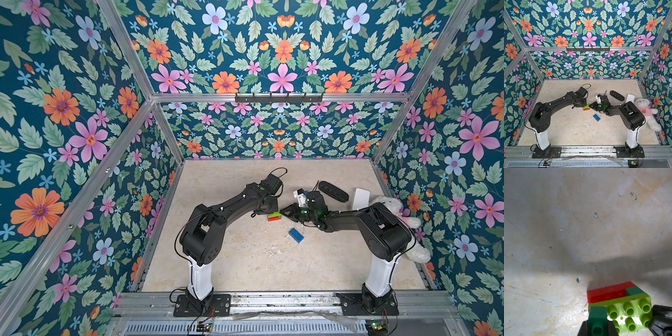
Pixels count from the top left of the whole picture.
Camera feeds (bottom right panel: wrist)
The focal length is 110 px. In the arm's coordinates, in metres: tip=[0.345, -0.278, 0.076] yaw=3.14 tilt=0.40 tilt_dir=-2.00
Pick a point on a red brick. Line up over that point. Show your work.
Red brick: at (609, 291)
Spot straight below the gripper: (594, 305)
Error right in the image: about 0.020 m
Error up in the image: about 0.012 m
Image right, in the arm's axes = (cos(yaw), sin(yaw)) = (cos(3.14), sin(3.14)) = (-1.000, 0.002)
Image up, in the arm's axes = (-sin(yaw), cos(yaw)) = (-0.002, -1.000)
Move = error right * image right + error up * image up = 0.020 * (-1.000, 0.002) + 0.012 * (-0.002, -1.000) = (-0.020, -0.012) m
Target = tip + move = (0.345, -0.278) + (-0.020, -0.012) = (0.325, -0.290) m
Distance to move = sqrt((-0.020)^2 + (-0.012)^2) = 0.023 m
Lined up already (within 0.02 m)? 0.023 >= 0.02, so no
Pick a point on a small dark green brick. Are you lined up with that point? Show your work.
Small dark green brick: at (596, 331)
Spot straight below the gripper: (594, 305)
Error right in the image: about -0.004 m
Error up in the image: about 0.007 m, ignoring height (the point only appears below the landing spot because of the viewpoint)
Image right, in the arm's axes = (cos(yaw), sin(yaw)) = (cos(3.14), sin(3.14)) = (-1.000, 0.002)
Image up, in the arm's axes = (-sin(yaw), cos(yaw)) = (-0.002, -1.000)
Move = error right * image right + error up * image up = -0.004 * (-1.000, 0.002) + 0.007 * (-0.002, -1.000) = (0.004, -0.007) m
Target = tip + move = (0.345, -0.278) + (0.004, -0.007) = (0.349, -0.285) m
Distance to move = sqrt(0.004^2 + (-0.007)^2) = 0.008 m
Lined up (within 0.02 m)? 0.008 < 0.02, so yes
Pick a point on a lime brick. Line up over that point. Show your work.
Lime brick: at (628, 312)
Spot straight below the gripper: (594, 305)
Error right in the image: about 0.031 m
Error up in the image: about 0.002 m
Image right, in the arm's axes = (cos(yaw), sin(yaw)) = (cos(3.14), sin(3.14)) = (-1.000, 0.002)
Image up, in the arm's axes = (-sin(yaw), cos(yaw)) = (-0.002, -1.000)
Move = error right * image right + error up * image up = 0.031 * (-1.000, 0.002) + 0.002 * (-0.002, -1.000) = (-0.031, -0.002) m
Target = tip + move = (0.345, -0.278) + (-0.031, -0.002) = (0.314, -0.280) m
Distance to move = sqrt((-0.031)^2 + (-0.002)^2) = 0.031 m
Lined up already (within 0.02 m)? 0.031 >= 0.02, so no
